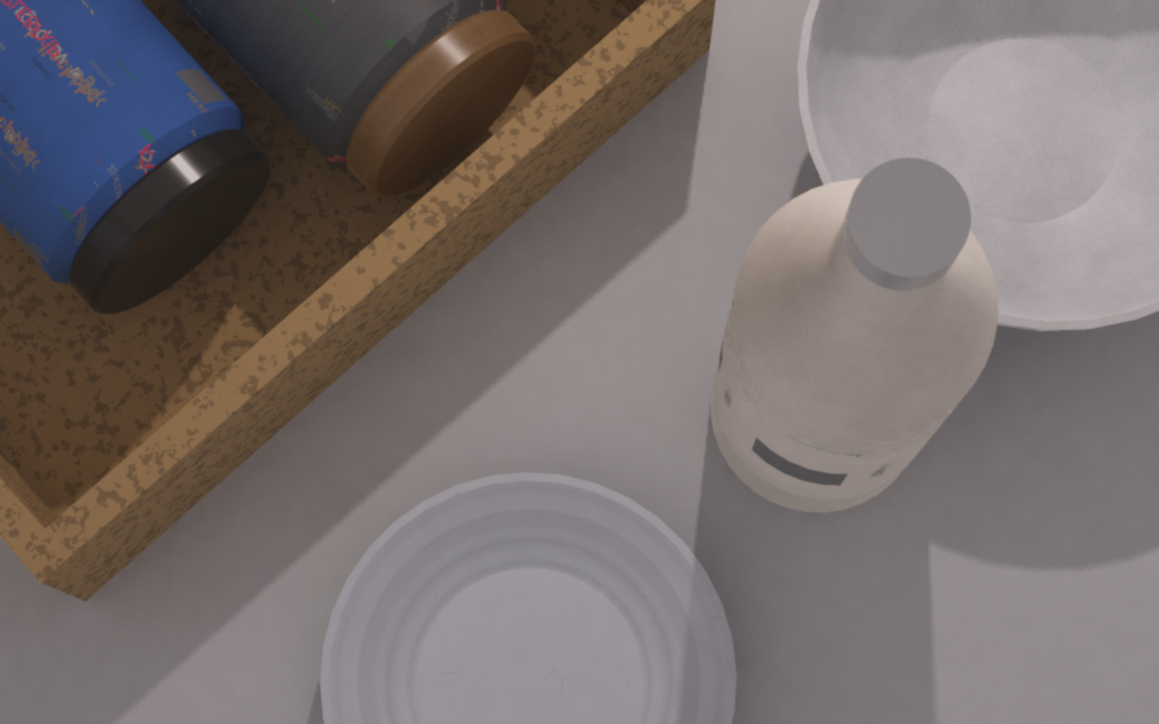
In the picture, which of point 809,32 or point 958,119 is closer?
point 809,32

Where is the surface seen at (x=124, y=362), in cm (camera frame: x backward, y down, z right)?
(-94.7, 0.0, -16.3)

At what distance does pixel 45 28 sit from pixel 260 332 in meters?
0.137

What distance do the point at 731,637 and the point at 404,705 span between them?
11.7cm

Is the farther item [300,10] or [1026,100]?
[1026,100]

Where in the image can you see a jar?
[116,149]

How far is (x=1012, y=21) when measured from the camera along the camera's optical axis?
96.1 centimetres

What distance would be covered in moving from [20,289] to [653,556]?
0.248 meters

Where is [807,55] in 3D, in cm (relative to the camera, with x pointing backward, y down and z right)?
(-89.2, -10.3, 7.7)

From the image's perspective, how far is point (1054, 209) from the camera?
3.119ft

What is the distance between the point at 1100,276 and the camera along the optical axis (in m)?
0.929

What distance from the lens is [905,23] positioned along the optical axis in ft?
3.122

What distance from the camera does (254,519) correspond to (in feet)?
3.082

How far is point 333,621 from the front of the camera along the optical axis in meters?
0.910

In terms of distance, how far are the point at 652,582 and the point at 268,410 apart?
0.478ft

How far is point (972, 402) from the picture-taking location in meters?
0.943

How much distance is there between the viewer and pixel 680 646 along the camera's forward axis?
917 millimetres
